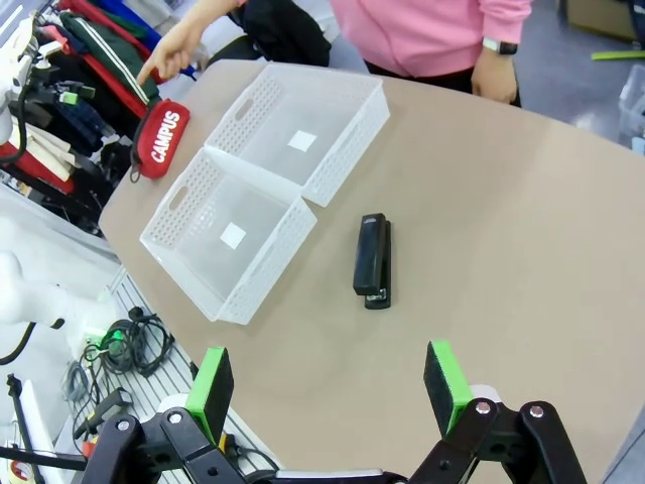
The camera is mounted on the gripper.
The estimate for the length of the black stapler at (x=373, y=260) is 0.119 meters.
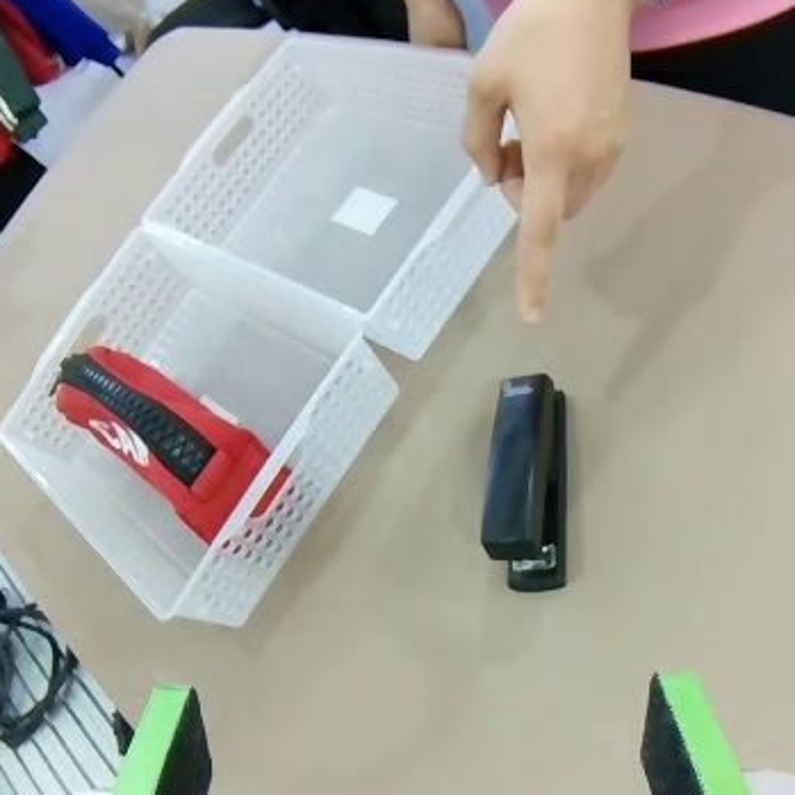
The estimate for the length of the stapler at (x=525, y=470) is 0.119 meters.
